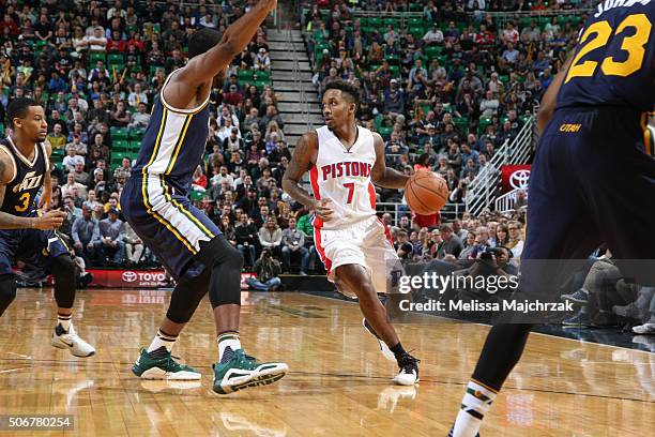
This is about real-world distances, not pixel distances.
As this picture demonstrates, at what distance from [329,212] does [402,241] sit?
27.8ft

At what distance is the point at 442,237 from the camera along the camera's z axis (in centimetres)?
1295

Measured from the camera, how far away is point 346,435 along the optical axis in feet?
12.1

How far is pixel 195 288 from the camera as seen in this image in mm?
4980

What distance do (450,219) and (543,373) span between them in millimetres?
12053

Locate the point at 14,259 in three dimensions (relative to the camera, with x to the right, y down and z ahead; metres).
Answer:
(-2.23, 0.29, 5.99)

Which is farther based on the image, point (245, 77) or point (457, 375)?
point (245, 77)

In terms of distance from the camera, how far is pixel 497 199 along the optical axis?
17125mm

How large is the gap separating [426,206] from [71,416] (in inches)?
117

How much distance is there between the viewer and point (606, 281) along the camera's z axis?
29.8 feet

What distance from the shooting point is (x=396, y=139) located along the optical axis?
61.7 ft

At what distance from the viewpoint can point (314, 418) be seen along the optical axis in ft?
13.4

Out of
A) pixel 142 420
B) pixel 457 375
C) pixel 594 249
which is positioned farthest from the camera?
pixel 457 375

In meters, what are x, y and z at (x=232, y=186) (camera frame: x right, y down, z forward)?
(-1.89, -0.63, 16.75)

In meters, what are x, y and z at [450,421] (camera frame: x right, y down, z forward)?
(0.58, 0.97, 4.02)

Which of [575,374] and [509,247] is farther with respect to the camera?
[509,247]

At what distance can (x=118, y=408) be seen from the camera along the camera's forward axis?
13.9 ft

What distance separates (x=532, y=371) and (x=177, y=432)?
294 cm

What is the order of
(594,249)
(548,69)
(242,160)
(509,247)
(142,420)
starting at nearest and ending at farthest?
(594,249) < (142,420) < (509,247) < (242,160) < (548,69)

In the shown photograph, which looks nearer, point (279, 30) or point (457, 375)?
point (457, 375)

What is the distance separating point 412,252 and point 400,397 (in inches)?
368

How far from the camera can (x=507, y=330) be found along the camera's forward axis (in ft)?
9.59

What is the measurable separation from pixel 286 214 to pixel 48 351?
33.6ft
